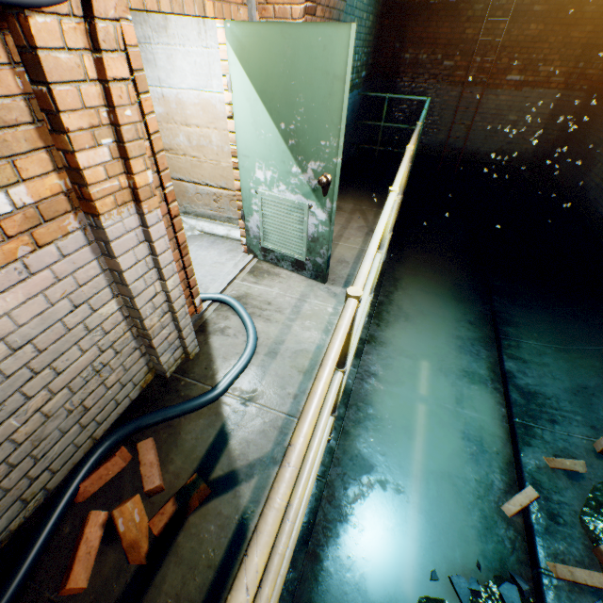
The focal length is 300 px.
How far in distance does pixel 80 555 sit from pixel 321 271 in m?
2.69

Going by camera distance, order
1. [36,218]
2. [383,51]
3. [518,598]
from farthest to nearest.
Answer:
[383,51]
[518,598]
[36,218]

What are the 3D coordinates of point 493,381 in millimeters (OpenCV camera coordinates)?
(2304, 957, 3623)

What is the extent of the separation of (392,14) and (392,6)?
0.14 m

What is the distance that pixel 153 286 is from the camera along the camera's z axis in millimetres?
1950

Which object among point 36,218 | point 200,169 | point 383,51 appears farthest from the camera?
point 383,51

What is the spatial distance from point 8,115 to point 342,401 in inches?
123

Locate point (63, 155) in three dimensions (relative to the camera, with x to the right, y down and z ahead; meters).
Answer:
(-1.03, -0.63, 1.31)

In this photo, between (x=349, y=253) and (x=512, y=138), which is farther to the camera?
(x=512, y=138)

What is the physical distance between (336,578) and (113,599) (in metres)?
1.56

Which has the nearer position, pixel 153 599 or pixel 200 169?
pixel 153 599

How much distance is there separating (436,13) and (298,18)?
6.38m

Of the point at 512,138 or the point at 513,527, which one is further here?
the point at 512,138

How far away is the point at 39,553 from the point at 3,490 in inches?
14.2

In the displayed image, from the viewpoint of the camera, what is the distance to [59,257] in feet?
4.75

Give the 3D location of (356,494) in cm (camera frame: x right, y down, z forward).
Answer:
(49, 171, 268)

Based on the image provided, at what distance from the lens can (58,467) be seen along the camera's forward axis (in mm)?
1762

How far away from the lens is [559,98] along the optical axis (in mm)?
6684

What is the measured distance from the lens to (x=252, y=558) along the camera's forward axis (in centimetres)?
61

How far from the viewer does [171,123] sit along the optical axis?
11.1ft

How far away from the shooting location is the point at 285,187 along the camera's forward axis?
2.88 metres

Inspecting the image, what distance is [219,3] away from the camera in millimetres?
2156

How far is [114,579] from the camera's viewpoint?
4.88 feet
